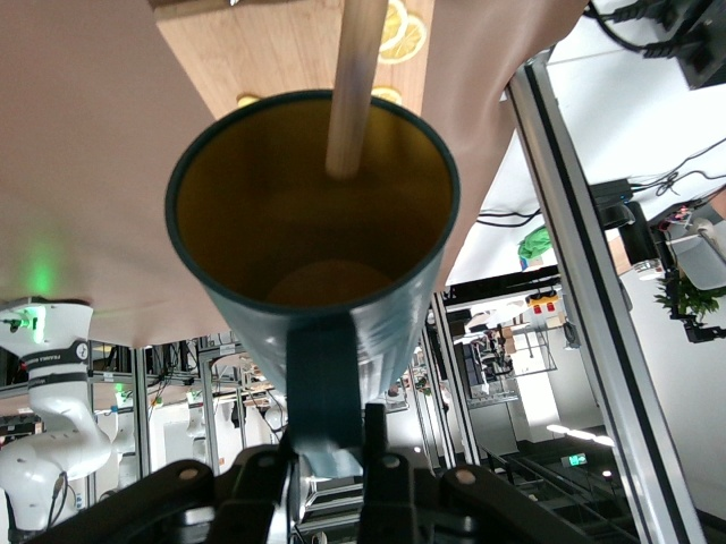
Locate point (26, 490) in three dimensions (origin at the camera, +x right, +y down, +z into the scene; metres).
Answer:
(-0.654, 0.411, 0.841)

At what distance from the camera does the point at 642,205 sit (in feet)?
3.80

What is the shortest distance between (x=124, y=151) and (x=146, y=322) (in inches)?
36.99

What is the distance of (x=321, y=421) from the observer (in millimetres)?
105

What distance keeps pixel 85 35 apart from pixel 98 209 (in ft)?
1.10

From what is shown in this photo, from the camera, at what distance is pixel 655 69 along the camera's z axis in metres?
0.60

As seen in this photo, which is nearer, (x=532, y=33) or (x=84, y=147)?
(x=532, y=33)

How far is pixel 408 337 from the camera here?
140 mm

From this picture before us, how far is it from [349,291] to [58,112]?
0.44 meters

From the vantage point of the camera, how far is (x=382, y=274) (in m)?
0.20

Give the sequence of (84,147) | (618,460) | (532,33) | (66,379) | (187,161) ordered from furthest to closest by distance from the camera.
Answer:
1. (66,379)
2. (84,147)
3. (532,33)
4. (618,460)
5. (187,161)

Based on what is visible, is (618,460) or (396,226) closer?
(396,226)

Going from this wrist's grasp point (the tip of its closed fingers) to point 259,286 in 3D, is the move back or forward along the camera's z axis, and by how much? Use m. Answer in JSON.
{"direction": "forward", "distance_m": 0.027}

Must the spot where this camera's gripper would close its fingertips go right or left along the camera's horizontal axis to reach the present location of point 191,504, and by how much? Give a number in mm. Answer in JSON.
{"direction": "left", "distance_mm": 32}

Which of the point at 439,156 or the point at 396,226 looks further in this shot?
the point at 396,226

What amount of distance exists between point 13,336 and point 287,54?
96.2 cm

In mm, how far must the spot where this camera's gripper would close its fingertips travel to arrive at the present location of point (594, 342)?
362

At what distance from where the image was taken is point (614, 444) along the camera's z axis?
43.0 centimetres

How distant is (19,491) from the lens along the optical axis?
0.84 meters

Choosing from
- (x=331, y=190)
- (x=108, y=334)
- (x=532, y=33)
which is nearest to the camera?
(x=331, y=190)

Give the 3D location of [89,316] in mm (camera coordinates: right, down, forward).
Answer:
(-673, 97, 1057)

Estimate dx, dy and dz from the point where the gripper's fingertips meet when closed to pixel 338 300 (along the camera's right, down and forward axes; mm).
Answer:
(-2, -51, 35)

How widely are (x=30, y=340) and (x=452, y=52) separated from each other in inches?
41.14

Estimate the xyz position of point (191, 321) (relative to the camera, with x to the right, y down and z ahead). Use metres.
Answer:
(-0.571, 0.144, 1.426)

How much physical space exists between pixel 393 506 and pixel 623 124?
814mm

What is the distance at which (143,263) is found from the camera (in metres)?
0.88

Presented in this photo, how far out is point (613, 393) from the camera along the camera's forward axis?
42.0cm
